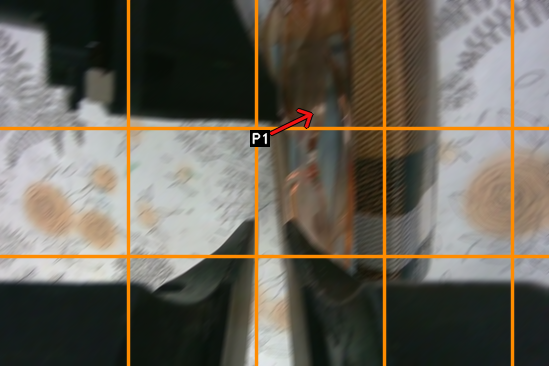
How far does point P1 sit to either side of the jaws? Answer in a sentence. The side-to-side move that centers the gripper on point P1 is 2.1 cm right.
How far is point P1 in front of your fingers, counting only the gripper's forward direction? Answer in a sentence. Counting only the direction the gripper points, point P1 is ahead of the jaw tips by 5.5 cm.
